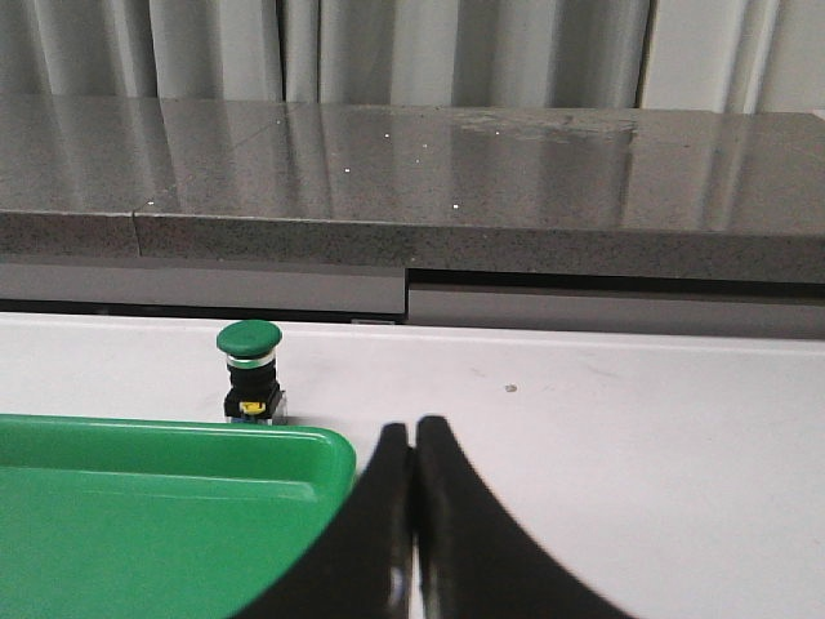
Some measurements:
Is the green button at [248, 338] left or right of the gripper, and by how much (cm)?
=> left 10.1 cm
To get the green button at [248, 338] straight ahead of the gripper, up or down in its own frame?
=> down
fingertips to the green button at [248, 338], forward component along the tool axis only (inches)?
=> 9.8 in
